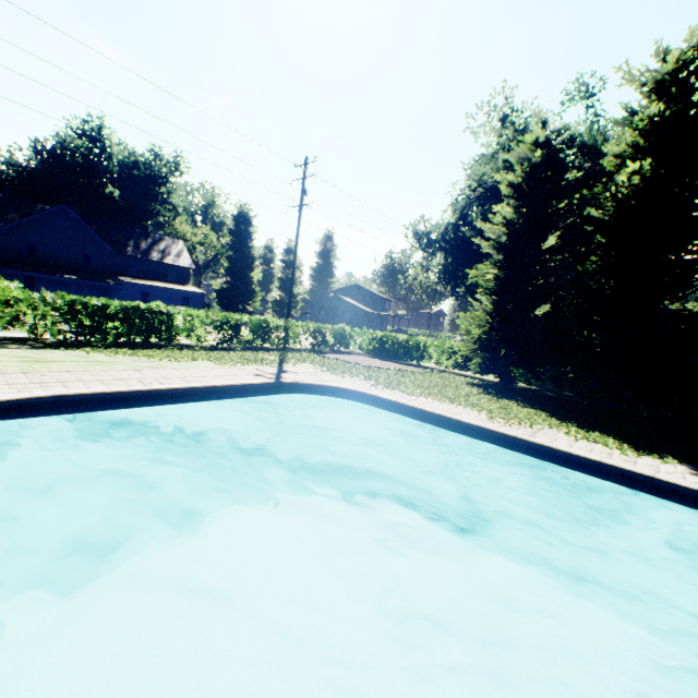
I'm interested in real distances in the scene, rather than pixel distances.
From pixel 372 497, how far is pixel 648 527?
6281mm

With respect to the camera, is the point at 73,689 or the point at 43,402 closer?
the point at 73,689

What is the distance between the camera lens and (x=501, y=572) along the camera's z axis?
7418 mm

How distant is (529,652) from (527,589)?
5.27 ft

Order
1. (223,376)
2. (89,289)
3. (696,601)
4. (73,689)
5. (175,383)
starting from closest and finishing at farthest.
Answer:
(73,689), (696,601), (175,383), (223,376), (89,289)

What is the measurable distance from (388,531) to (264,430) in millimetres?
4738

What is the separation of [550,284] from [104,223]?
54.0m

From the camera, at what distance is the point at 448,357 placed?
20609mm

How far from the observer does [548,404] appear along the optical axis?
13344mm

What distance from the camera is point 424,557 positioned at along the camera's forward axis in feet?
25.2

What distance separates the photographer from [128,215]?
171 feet

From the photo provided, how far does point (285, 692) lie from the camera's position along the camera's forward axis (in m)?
4.59

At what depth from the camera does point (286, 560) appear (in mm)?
7199

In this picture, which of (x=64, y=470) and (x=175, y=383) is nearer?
(x=64, y=470)

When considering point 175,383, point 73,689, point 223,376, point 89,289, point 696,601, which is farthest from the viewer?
point 89,289

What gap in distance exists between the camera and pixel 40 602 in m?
5.64

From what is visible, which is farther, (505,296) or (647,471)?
(505,296)

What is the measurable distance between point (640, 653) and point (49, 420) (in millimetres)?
11271

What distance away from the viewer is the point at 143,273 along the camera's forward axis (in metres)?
47.1

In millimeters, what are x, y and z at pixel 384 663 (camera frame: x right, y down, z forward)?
(519, 4603, 5105)

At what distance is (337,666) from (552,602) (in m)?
4.37

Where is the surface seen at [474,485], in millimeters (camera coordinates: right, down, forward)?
(3212, 3490, 8898)

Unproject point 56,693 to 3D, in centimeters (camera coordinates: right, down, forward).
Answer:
(-363, 427, 433)
